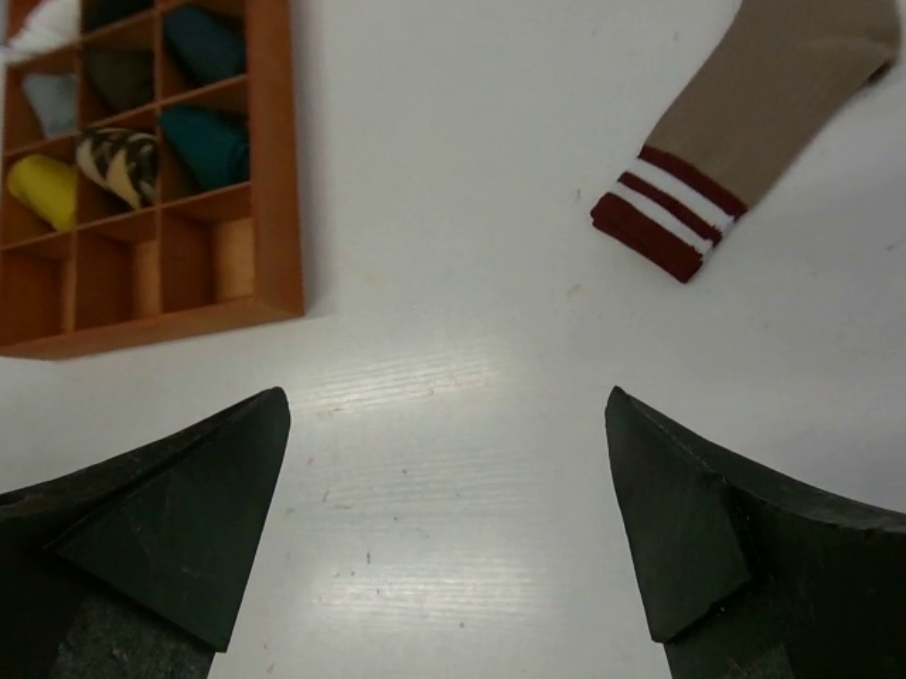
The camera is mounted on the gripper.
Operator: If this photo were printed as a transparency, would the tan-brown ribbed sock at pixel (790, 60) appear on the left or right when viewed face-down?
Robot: left
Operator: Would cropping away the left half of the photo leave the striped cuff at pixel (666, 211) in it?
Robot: yes
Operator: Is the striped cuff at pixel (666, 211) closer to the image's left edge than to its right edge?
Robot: no
